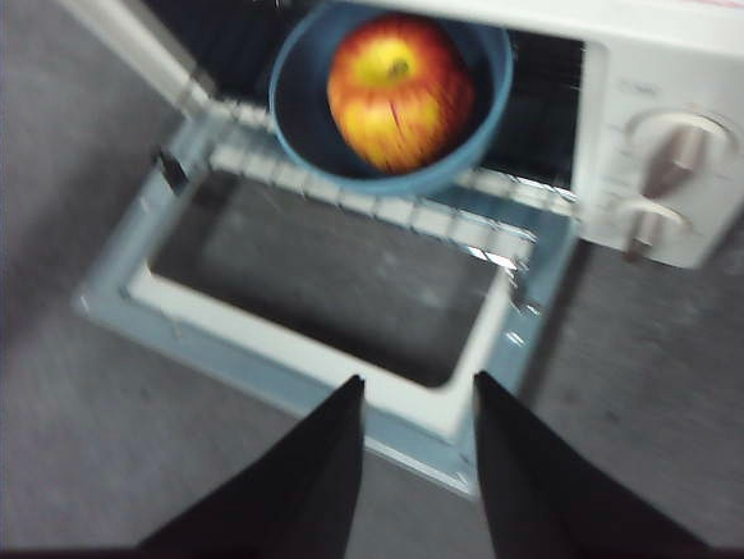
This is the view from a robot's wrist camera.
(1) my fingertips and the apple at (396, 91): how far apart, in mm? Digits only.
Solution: 188
